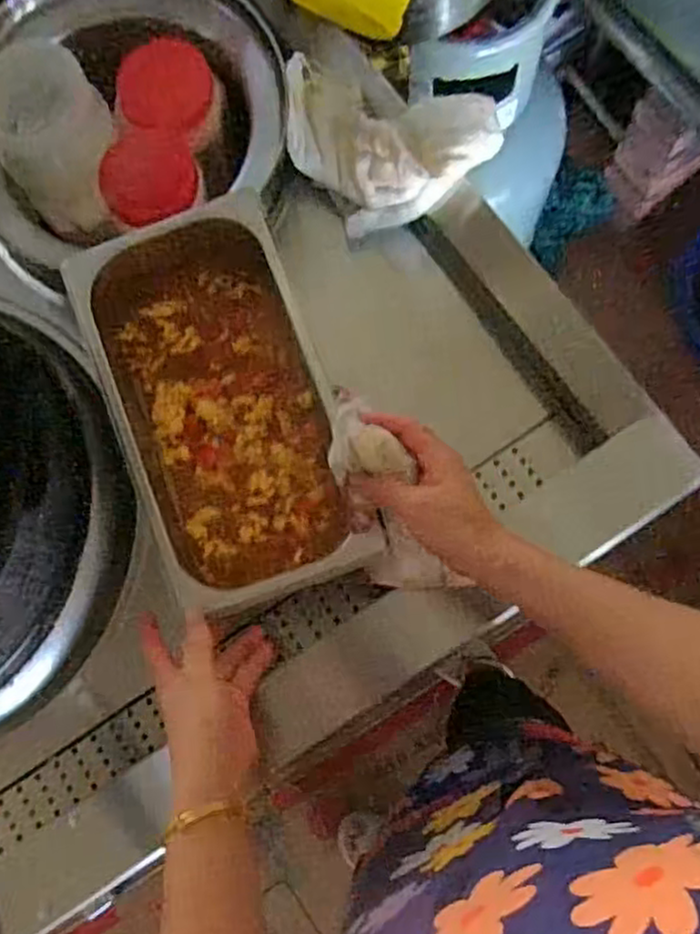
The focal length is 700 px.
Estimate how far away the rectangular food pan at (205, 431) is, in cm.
59.6
